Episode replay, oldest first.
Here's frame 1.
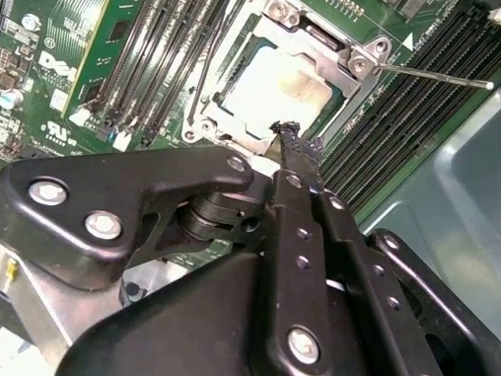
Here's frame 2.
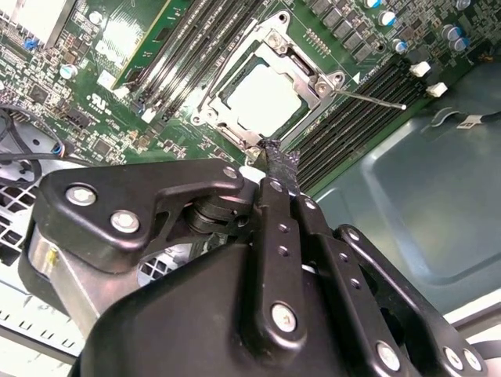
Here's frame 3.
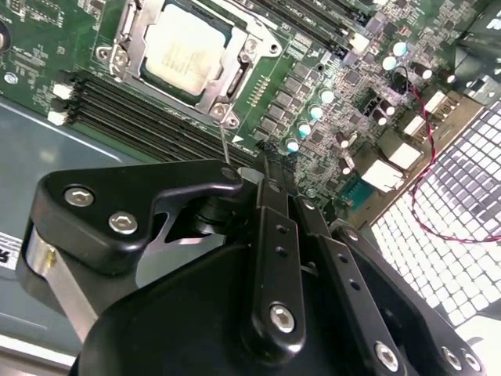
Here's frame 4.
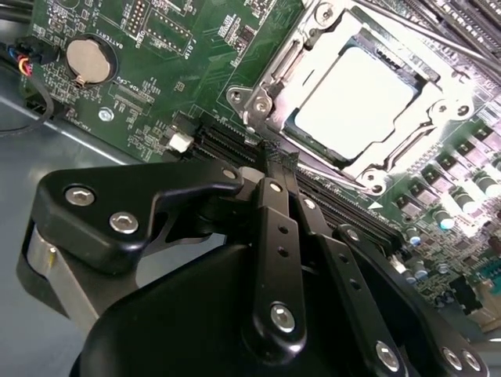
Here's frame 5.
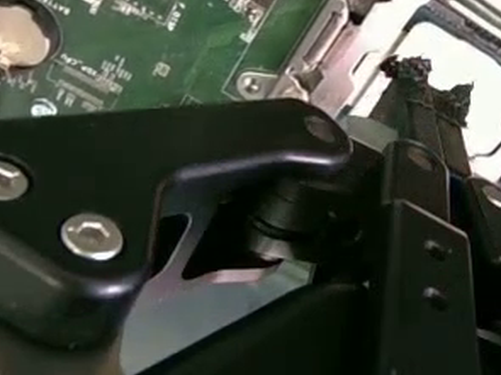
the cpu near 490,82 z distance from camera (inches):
7
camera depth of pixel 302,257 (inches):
4
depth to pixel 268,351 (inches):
3
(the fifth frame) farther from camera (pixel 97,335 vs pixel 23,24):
pixel 23,24
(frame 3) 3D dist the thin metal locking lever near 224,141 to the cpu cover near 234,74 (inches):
2
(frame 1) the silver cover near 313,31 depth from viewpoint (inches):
7
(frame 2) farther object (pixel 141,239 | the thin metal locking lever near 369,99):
thin metal locking lever near 369,99
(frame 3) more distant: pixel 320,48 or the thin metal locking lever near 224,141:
thin metal locking lever near 224,141
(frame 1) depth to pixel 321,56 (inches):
7
